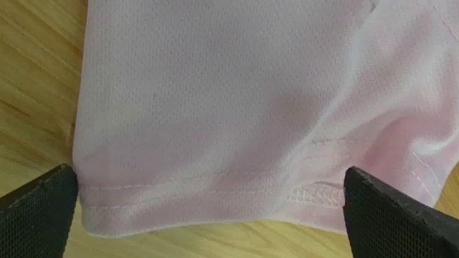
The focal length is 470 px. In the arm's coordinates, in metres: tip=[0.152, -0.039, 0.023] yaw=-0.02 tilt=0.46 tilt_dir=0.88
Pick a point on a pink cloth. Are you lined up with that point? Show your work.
Pink cloth: at (381, 12)
Where the gripper would land: (196, 148)
Gap right in the image ≈ 0.066 m
Gap up in the image ≈ 0.042 m
Image right, in the arm's axes = (cos(yaw), sin(yaw)) = (cos(-0.02), sin(-0.02)) = (1.000, -0.020)
Image up, in the arm's axes = (-sin(yaw), cos(yaw)) = (0.020, 1.000)
Move = gap right × image right + gap up × image up = 0.066 × (1.000, -0.020) + 0.042 × (0.020, 1.000) = (0.067, 0.041) m
Target = tip + move = (0.152, -0.039) + (0.067, 0.041) = (0.219, 0.002) m
Distance to move = √(0.067² + 0.041²) = 0.079 m
Lined up (within 0.02 m)? 0.079 ≥ 0.02, so no
